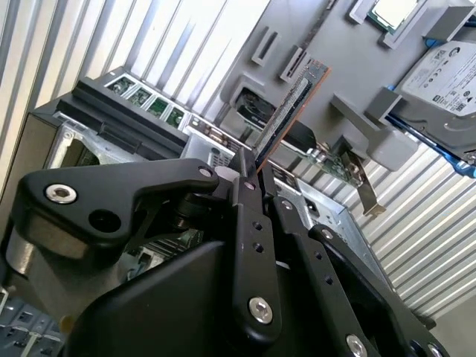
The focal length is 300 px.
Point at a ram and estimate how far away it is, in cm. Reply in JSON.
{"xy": [286, 112], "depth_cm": 13.4}
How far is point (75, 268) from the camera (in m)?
0.065
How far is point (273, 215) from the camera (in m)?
0.116
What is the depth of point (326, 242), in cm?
10.8
